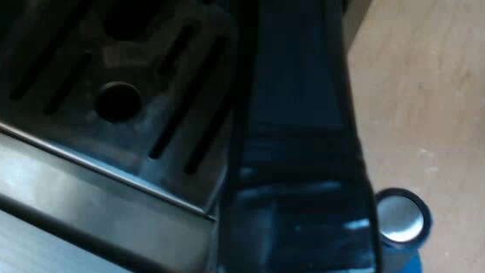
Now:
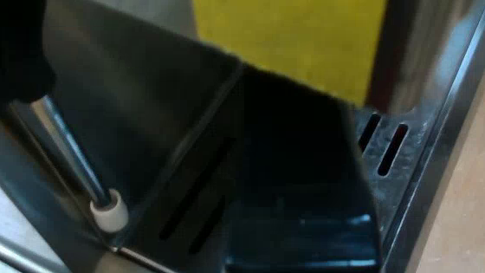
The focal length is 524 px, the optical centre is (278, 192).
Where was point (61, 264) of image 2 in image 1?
out of view
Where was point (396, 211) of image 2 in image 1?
hidden
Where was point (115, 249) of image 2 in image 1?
out of view
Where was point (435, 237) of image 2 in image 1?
hidden
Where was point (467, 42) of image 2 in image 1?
out of view
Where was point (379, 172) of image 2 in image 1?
hidden
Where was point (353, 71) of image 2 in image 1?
out of view
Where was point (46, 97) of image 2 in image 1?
out of view
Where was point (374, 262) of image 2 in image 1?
on the gripper
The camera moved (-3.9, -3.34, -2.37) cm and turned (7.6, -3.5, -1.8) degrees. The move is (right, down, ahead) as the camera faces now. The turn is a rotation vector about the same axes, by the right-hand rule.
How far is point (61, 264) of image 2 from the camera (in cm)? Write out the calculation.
Match in image 1: out of view, so can't triangulate
Estimated depth: about 24.2 cm
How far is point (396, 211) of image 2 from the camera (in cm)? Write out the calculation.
Match in image 1: hidden, so can't triangulate
Estimated depth: about 25.7 cm
